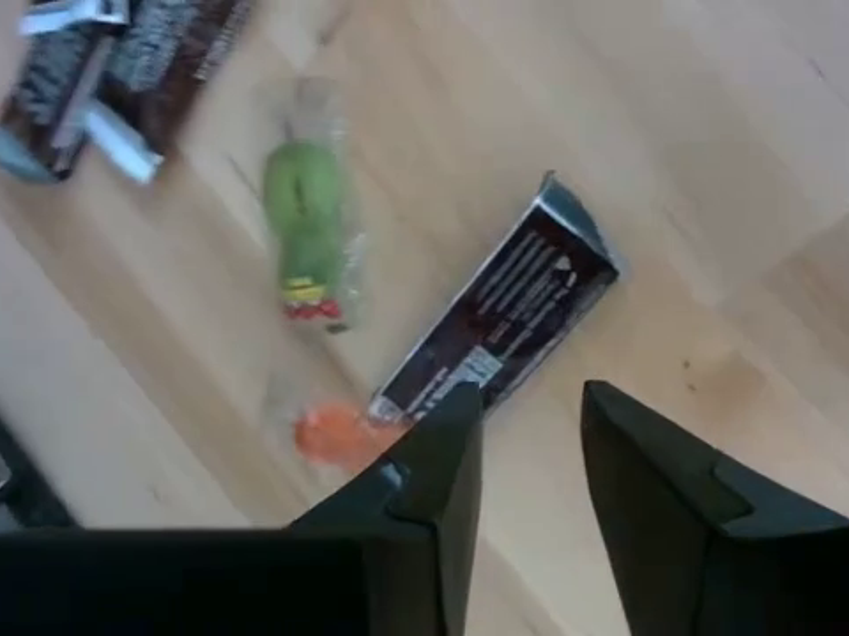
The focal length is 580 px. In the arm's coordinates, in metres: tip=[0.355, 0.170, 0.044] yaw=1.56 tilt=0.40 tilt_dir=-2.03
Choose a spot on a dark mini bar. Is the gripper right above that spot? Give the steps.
Dark mini bar: at (497, 304)
Going straight down, the gripper lands at: (592, 352)
Gap right in the image ≈ -0.023 m
Gap up in the image ≈ 0.013 m
Image right, in the arm's axes = (cos(yaw), sin(yaw)) = (cos(1.56), sin(1.56)) = (0.011, 1.000)
Image up, in the arm's axes = (-sin(yaw), cos(yaw)) = (-1.000, 0.011)
Move = gap right * image right + gap up * image up = -0.023 * (0.011, 1.000) + 0.013 * (-1.000, 0.011) = (-0.013, -0.023) m
New position = tip + move = (0.355, 0.170) + (-0.013, -0.023) = (0.342, 0.147) m
Distance to move = sqrt((-0.013)^2 + (-0.023)^2) = 0.026 m
Lined up (within 0.02 m)? 0.026 >= 0.02, so no
